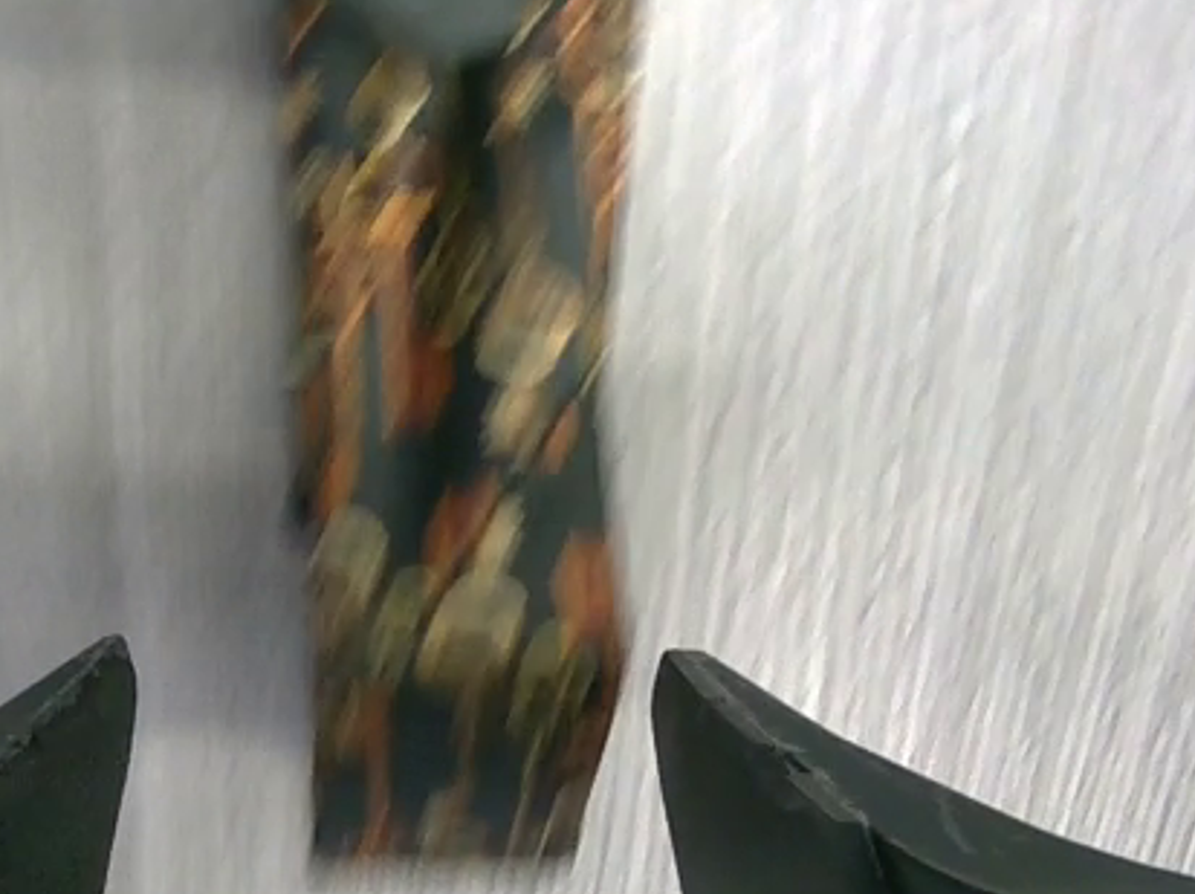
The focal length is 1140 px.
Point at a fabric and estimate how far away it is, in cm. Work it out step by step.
Pixel: (458, 186)
Edges: (299, 338), (603, 345)
Apparent size = √((603 − 299)² + (345 − 338)²) = 304 px
Real size ≈ 3.6 cm
Distance from the camera = focal length × real size / apparent size = 1140 × 3.6 / 304 = 13.5 cm
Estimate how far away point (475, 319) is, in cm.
13.0
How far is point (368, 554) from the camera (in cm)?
13.2
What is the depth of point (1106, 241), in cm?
15.3
